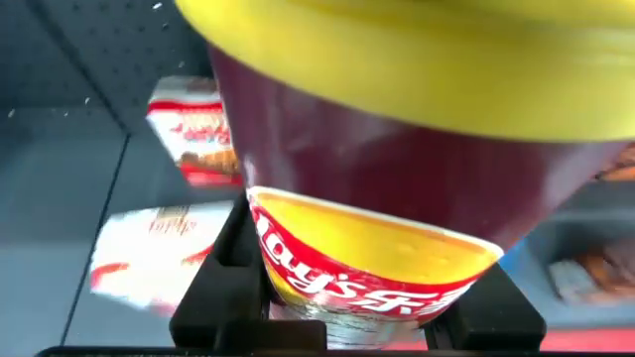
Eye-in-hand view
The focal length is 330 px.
Q1. Who is nearer to the camera, pixel (x=56, y=300) or pixel (x=101, y=103)?
A1. Pixel (x=56, y=300)

Q2. distance camera pixel (x=68, y=145)
[cm]
A2. 46.3 cm

Q3. Checking: how far is pixel (x=42, y=34) from my camera right now? [cm]
A3. 38.3 cm

Q4. Along the viewing direction, how far away is pixel (x=140, y=137)? [cm]
A4. 47.4 cm

Q5. Say the depth of pixel (x=115, y=201). [cm]
A5. 41.9 cm

Q6. what is distance between pixel (x=56, y=300) and pixel (x=39, y=181)
[cm]
A6. 17.8 cm

